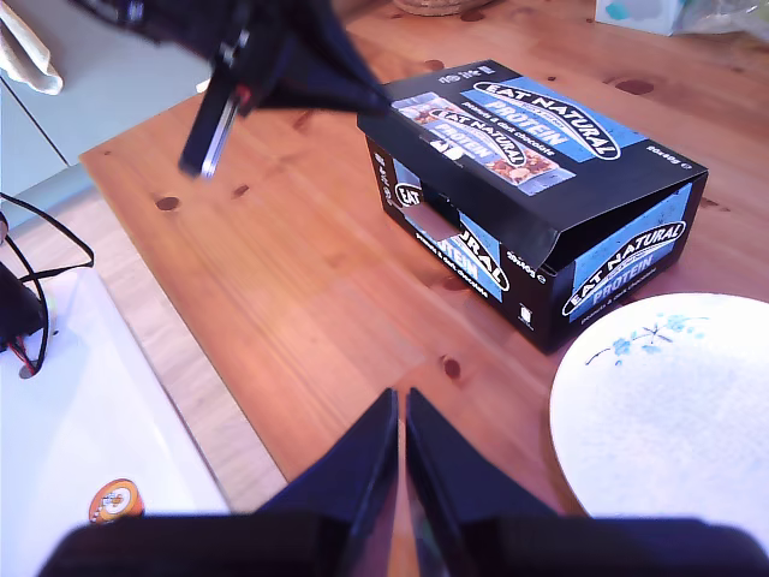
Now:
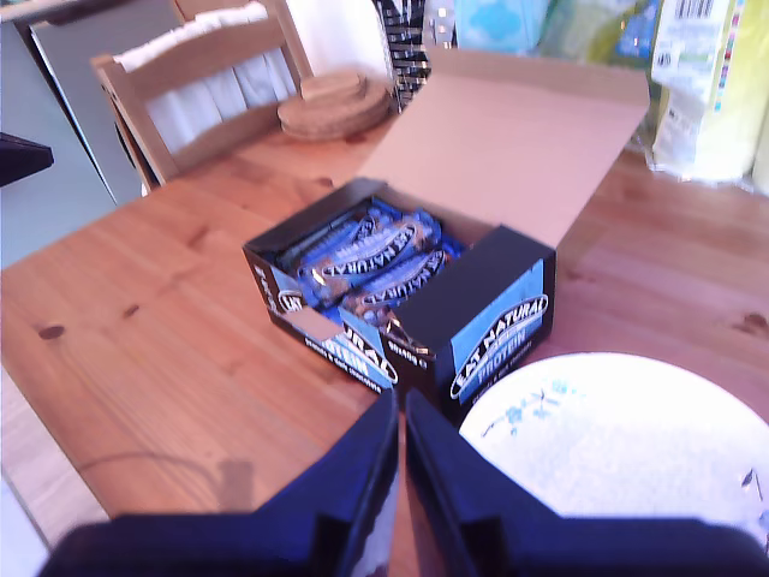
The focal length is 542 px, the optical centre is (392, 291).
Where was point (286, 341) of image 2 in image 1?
[389, 239]
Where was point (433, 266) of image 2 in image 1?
hidden
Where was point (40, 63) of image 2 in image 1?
out of view
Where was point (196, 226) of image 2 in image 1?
hidden
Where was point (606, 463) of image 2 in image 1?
[713, 408]
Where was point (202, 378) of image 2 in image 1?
[307, 266]
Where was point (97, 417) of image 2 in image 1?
[213, 291]
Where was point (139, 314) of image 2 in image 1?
[249, 194]
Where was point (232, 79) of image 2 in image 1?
out of view
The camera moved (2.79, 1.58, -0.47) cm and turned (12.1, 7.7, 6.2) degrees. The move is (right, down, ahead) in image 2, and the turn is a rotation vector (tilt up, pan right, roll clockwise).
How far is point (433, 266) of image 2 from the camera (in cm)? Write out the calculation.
Match in image 1: hidden, so can't triangulate
Depth ≈ 44.8 cm
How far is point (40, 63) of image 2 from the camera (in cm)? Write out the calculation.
Match in image 1: out of view, so can't triangulate
Depth ≈ 171.0 cm
